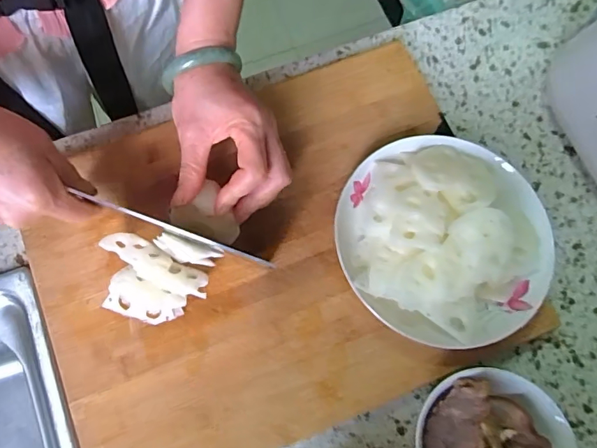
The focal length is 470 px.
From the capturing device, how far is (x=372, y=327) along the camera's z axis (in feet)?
1.36

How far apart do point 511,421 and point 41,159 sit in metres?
0.39

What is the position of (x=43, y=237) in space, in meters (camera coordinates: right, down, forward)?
(-0.223, 0.012, 0.385)

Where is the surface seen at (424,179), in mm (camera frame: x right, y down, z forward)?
(98, -37, 403)

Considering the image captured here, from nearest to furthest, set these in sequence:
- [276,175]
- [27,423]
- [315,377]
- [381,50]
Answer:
[276,175]
[315,377]
[381,50]
[27,423]

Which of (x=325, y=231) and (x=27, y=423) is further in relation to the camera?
(x=27, y=423)

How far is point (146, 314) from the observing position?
38.2cm

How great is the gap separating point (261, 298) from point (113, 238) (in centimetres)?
13.5

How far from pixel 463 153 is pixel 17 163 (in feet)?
1.14

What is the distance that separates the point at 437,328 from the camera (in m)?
0.39

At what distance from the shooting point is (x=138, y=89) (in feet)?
1.57

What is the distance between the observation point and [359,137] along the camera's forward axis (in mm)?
452

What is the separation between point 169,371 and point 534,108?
0.43 metres

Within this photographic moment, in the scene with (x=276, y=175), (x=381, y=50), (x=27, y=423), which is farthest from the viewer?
(x=27, y=423)

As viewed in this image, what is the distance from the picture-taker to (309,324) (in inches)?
15.96

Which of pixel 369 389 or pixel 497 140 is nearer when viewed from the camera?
pixel 369 389

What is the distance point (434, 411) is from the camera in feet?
1.28

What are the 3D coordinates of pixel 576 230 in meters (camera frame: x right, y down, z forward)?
(0.251, 0.005, 0.486)

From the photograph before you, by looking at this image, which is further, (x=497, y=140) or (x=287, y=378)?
(x=497, y=140)

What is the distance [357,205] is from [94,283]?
235mm

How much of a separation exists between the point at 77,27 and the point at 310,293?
0.29 metres

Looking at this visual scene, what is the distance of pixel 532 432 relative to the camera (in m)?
0.39

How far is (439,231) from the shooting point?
38.6cm
